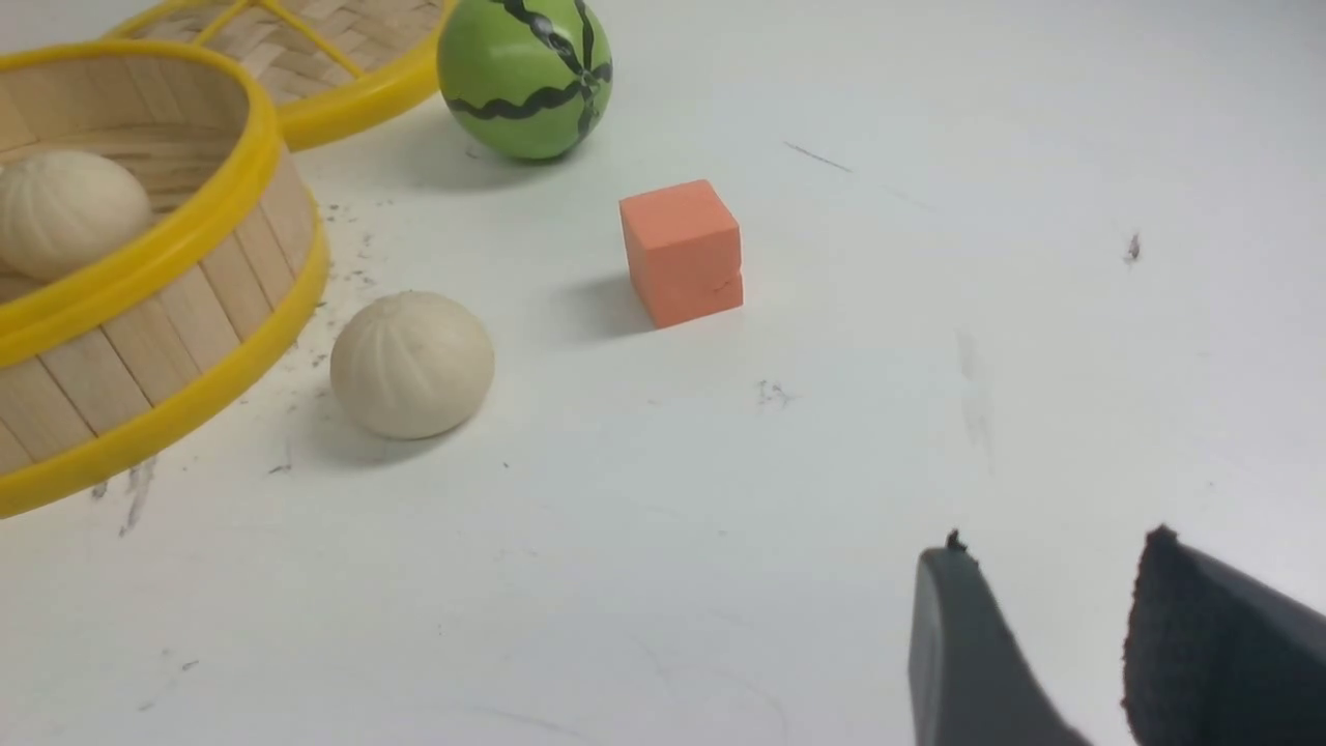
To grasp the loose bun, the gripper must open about 49 mm.
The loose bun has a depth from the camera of 282 mm.
